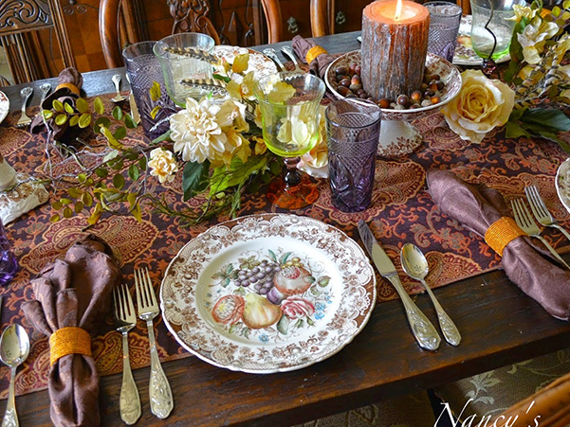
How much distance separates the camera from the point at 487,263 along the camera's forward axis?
75 centimetres

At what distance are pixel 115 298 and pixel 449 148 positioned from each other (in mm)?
612

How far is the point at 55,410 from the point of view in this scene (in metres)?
0.57

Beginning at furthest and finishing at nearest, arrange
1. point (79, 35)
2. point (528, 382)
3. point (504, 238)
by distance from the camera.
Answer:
point (79, 35)
point (528, 382)
point (504, 238)

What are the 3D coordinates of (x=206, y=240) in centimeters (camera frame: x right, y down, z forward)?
(-11, 4, 78)

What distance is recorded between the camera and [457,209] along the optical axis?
804 mm

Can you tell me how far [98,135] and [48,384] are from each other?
560mm

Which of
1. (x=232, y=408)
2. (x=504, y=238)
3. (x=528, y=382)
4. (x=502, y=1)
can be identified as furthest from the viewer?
(x=502, y=1)

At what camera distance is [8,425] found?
1.88ft

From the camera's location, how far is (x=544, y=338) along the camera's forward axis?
0.65 metres

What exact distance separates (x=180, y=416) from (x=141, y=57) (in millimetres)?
662

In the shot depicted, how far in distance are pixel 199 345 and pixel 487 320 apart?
1.13 ft

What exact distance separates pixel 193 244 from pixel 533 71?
666mm

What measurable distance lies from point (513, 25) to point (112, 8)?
2.94 ft

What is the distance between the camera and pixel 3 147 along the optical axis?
3.34ft

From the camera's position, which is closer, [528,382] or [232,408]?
[232,408]

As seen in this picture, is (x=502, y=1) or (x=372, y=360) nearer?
(x=372, y=360)

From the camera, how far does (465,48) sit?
4.16 feet

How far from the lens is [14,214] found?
2.81 ft

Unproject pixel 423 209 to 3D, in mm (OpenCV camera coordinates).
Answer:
(210, -6, 849)

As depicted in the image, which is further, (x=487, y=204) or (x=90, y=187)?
(x=90, y=187)

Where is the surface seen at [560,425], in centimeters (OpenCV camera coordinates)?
(21, 16, 43)

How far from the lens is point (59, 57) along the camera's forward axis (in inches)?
99.0
